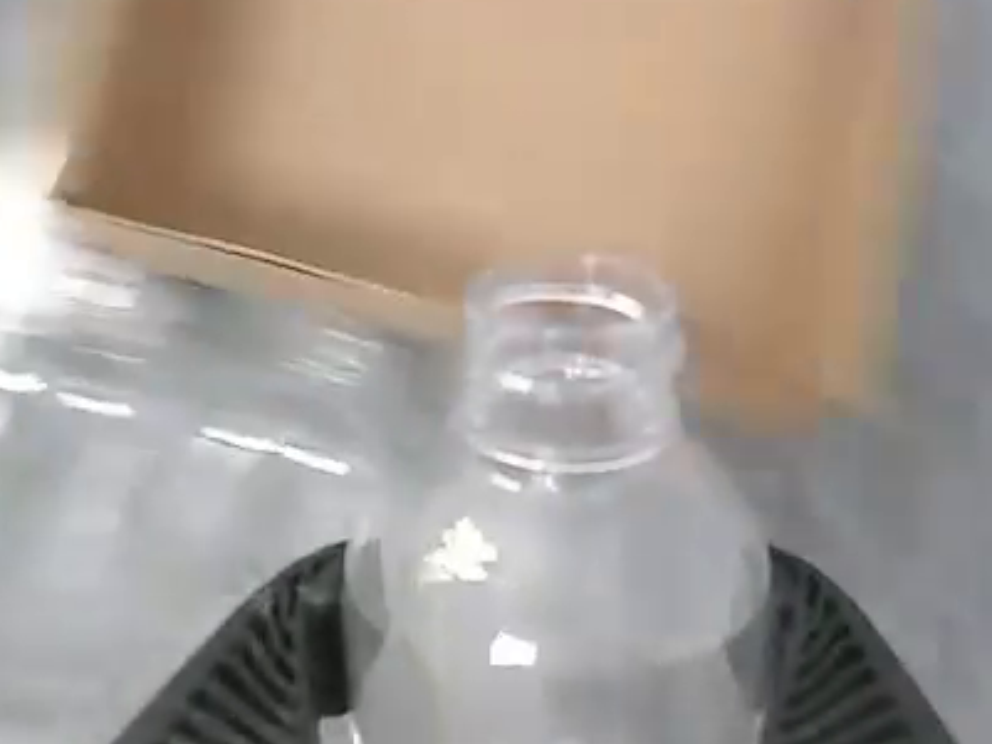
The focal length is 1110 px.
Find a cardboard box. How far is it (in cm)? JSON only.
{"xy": [392, 50], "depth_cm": 25.7}
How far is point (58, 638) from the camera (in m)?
0.230
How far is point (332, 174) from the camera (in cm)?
25.1
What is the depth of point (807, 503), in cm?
26.2
